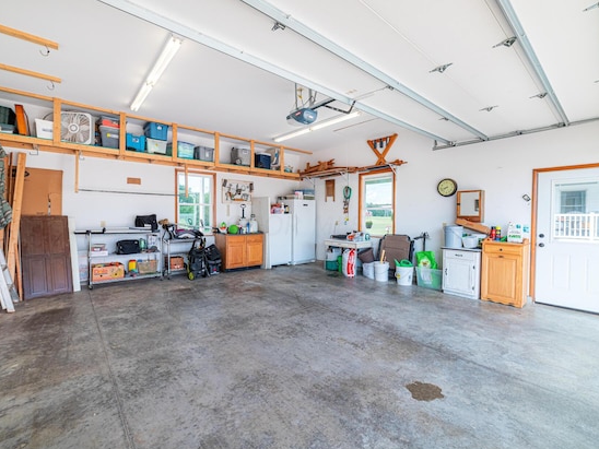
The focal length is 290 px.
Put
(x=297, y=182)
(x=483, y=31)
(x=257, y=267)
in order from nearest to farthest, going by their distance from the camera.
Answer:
(x=483, y=31) → (x=257, y=267) → (x=297, y=182)

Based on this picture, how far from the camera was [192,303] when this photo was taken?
4461mm

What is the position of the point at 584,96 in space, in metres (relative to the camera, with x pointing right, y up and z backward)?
(3.30, 1.48, -3.38)

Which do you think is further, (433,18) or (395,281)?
(395,281)

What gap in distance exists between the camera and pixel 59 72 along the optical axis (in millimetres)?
3713

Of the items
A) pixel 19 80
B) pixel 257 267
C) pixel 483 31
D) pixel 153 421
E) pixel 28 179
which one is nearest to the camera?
pixel 153 421

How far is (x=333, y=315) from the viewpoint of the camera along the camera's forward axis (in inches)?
157

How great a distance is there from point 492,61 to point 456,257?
323 cm

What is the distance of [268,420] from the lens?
76.2 inches

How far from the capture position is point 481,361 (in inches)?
110

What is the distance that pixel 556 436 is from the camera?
1.84 m

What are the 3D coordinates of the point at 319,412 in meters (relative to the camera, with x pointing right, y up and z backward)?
(0.14, -1.33, -2.02)

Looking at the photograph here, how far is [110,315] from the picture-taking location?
3890mm

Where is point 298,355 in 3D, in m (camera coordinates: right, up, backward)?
(-0.01, -1.30, -2.84)

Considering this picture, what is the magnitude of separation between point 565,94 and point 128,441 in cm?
521

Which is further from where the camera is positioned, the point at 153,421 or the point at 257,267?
the point at 257,267

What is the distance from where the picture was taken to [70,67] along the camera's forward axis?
3.57 meters

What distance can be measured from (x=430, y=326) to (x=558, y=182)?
3.19 m

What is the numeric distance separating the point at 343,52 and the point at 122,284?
553 cm

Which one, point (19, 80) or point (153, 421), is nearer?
point (153, 421)

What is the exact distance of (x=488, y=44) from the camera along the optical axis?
2.47 meters

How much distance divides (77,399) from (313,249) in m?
6.49

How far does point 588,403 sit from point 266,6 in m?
3.79
